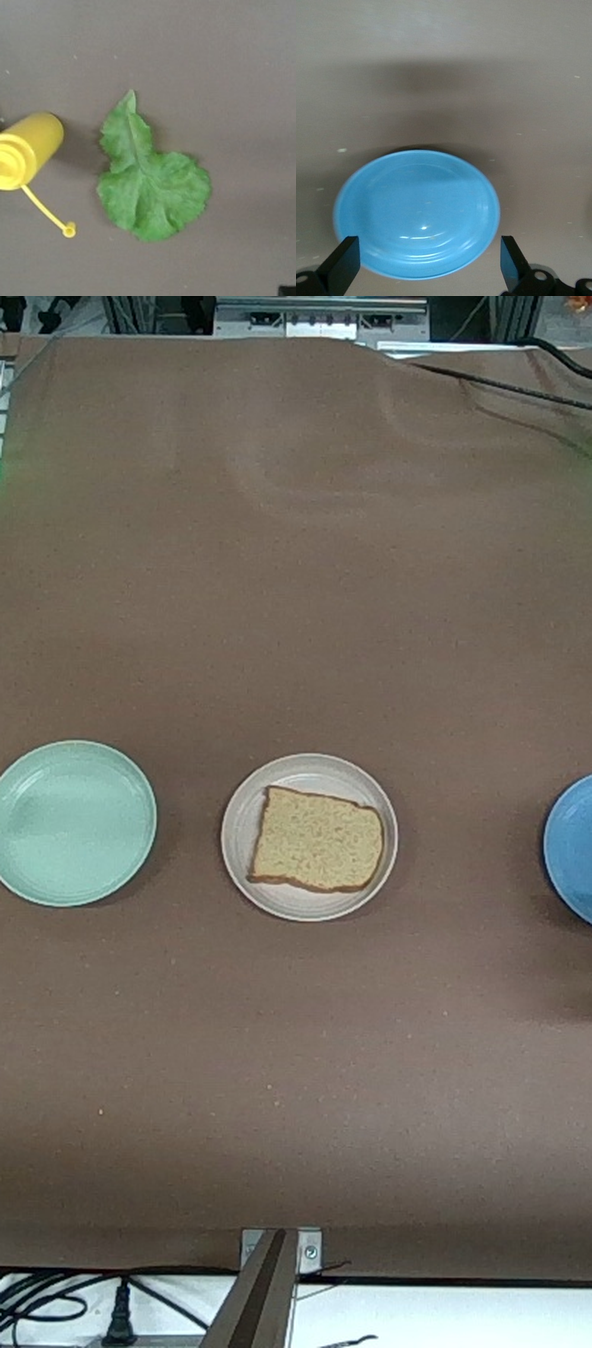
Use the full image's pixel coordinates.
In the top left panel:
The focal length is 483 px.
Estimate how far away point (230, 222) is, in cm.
55.7
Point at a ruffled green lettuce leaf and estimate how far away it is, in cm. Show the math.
Location: (151, 182)
Edge pixels: (101, 132), (184, 224)
Span in the image = √((184 − 101)² + (224 − 132)²) = 124 px
Actual span ≈ 14.1 cm
Depth = focal length × actual span / span in the image = 483 × 14.1 / 124 = 54.9 cm
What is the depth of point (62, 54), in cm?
51.4
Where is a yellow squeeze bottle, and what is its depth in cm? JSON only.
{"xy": [19, 151], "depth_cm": 38.7}
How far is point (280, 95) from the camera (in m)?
0.53
